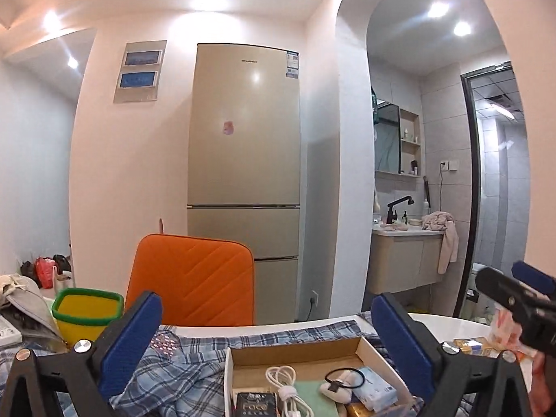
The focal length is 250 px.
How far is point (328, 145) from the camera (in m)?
1.40
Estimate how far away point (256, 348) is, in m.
0.37
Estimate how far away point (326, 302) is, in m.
1.40
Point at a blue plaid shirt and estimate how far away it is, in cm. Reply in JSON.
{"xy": [172, 405], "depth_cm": 24.2}
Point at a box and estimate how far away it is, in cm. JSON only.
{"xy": [314, 359], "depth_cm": 38.3}
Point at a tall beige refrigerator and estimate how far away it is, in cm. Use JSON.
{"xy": [244, 129], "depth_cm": 107.0}
